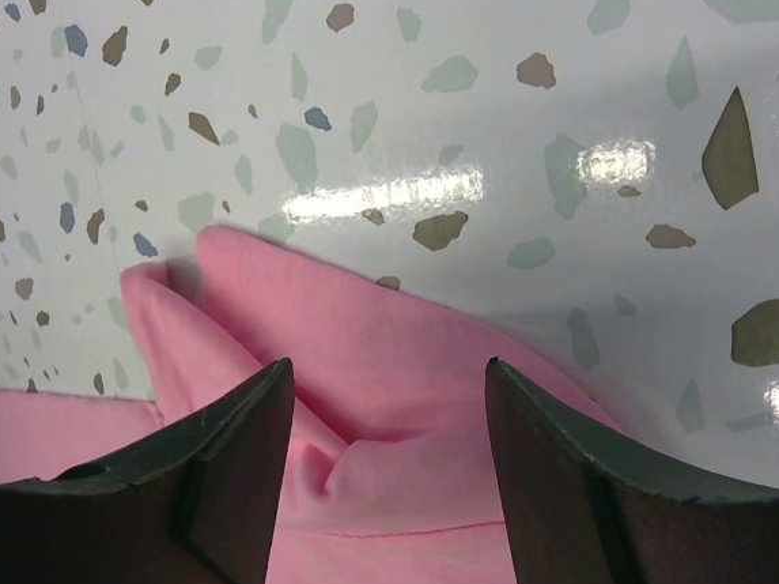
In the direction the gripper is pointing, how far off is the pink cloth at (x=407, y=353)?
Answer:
About 0.9 inches.
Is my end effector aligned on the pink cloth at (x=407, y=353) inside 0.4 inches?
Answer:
no
